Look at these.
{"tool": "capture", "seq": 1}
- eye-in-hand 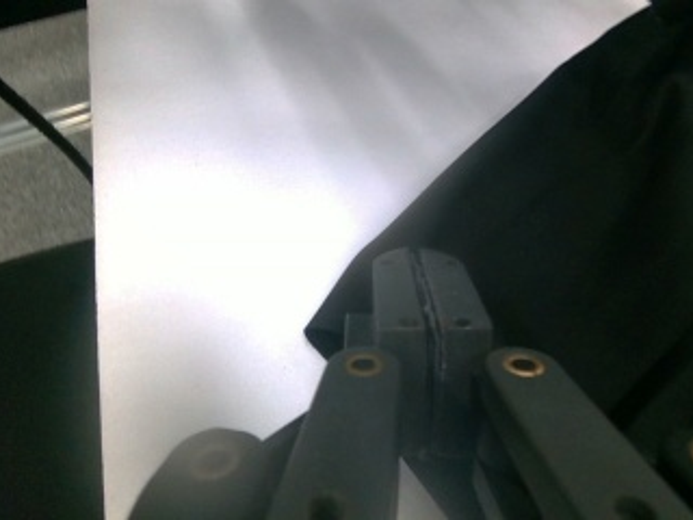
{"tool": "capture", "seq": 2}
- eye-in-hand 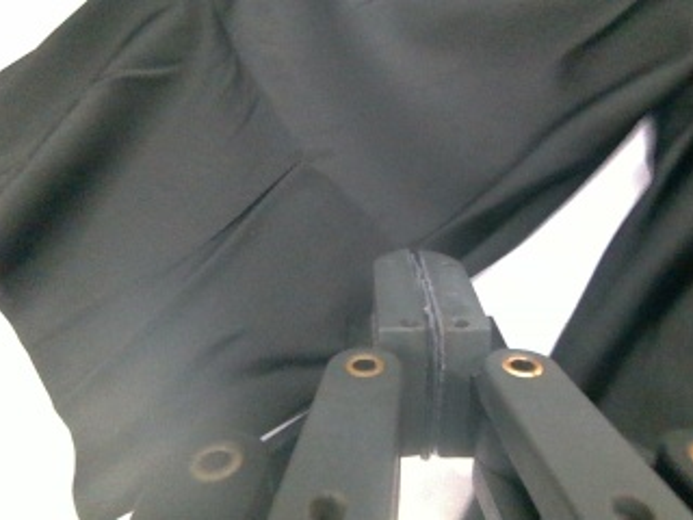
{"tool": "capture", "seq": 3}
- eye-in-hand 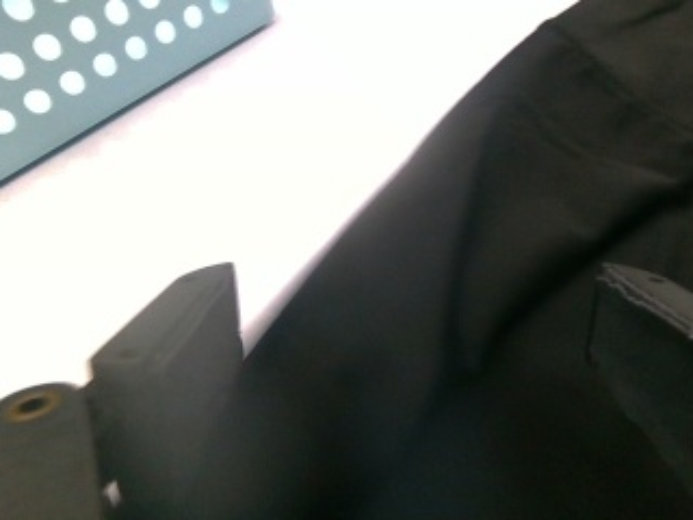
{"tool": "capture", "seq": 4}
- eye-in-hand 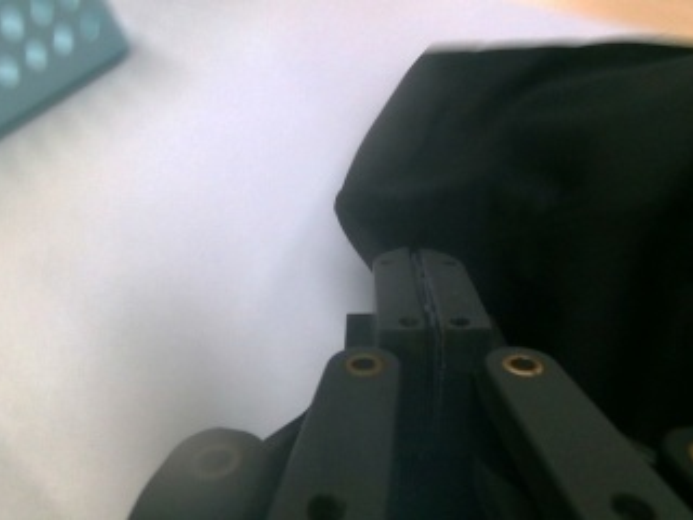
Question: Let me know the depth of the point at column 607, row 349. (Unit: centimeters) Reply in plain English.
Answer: 11 cm.

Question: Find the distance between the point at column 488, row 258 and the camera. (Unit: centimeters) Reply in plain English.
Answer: About 14 cm from the camera.

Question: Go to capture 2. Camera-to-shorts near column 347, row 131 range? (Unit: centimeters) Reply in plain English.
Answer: I'd estimate 14 cm.

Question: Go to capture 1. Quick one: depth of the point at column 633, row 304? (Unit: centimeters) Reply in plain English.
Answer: The depth is 9 cm.

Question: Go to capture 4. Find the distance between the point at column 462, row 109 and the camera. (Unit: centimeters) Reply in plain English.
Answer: That's 19 cm.

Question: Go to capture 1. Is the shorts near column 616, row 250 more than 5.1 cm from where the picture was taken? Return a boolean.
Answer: true

